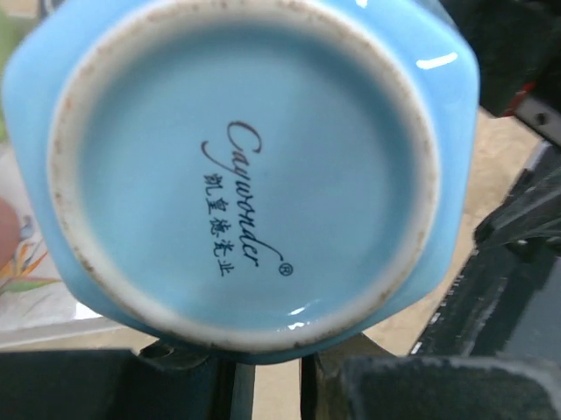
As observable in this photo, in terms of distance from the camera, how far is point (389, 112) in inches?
2.39

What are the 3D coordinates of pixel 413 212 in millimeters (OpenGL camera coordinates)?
(24, 0, -66)

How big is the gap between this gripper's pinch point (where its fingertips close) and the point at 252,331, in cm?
7.9

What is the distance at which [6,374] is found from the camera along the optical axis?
33 millimetres

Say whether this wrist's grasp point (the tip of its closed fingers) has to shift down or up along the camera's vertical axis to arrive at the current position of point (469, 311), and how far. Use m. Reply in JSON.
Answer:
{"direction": "down", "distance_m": 0.110}

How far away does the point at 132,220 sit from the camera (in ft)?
0.22

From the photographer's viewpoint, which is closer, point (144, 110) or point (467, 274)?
point (144, 110)

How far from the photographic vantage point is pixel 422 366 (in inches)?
1.26

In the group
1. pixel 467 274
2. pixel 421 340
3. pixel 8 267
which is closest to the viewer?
pixel 8 267

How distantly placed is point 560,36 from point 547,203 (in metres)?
0.09

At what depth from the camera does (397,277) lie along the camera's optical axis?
0.07 meters

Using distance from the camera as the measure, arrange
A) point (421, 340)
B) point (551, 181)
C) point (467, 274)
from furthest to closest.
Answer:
point (467, 274), point (421, 340), point (551, 181)

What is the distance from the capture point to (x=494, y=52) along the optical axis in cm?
18.0

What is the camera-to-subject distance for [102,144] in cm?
6.4

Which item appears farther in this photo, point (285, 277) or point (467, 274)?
point (467, 274)

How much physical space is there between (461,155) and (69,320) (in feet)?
1.25

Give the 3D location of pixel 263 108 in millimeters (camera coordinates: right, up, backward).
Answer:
(-3, 17, -62)

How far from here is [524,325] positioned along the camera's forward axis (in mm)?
504

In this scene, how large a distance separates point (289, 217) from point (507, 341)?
55.1cm

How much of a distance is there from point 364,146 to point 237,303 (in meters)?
0.04

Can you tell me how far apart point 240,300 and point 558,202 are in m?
0.12

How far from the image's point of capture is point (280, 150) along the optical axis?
0.07 meters

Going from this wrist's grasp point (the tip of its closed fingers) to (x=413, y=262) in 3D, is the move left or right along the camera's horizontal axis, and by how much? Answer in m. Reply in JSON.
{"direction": "right", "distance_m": 0.025}

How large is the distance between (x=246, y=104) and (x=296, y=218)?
2.2 centimetres

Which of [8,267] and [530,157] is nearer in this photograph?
[8,267]

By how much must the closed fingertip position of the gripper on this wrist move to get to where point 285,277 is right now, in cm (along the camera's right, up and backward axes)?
(0.2, 1.3, 7.8)

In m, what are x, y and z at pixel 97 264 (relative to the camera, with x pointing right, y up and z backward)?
(-0.032, -0.010, -0.068)
